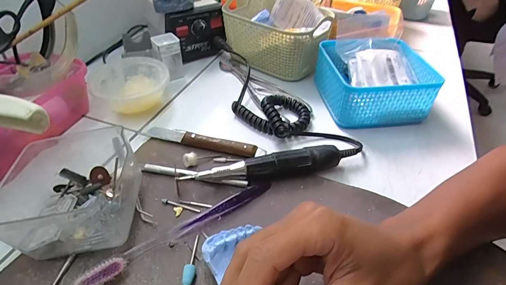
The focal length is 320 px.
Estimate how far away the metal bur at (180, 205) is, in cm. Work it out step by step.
Edge pixels: (160, 200), (200, 212)
Real span across the view ≈ 4.1 cm
Span in the image = sqrt((200 - 160)^2 + (212 - 200)^2) = 42 px
Distance from the camera = focal length * real span / span in the image = 320 * 4.1 / 42 = 31.2 cm
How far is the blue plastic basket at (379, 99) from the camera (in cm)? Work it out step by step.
Edge pixels: (314, 80), (444, 80)
Real span across the view ≈ 18.1 cm
Span in the image = 444 - 314 = 130 px
Distance from the camera = focal length * real span / span in the image = 320 * 18.1 / 130 = 44.6 cm
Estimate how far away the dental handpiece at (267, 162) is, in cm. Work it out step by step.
Edge pixels: (180, 180), (358, 151)
Real span across the view ≈ 19.5 cm
Span in the image = sqrt((358 - 180)^2 + (180 - 151)^2) = 180 px
Distance from the camera = focal length * real span / span in the image = 320 * 19.5 / 180 = 34.7 cm
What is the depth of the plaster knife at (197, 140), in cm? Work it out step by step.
Edge pixels: (146, 130), (264, 154)
Real span across the view ≈ 14.4 cm
Span in the image = sqrt((264 - 146)^2 + (154 - 130)^2) = 120 px
Distance from the camera = focal length * real span / span in the image = 320 * 14.4 / 120 = 38.4 cm
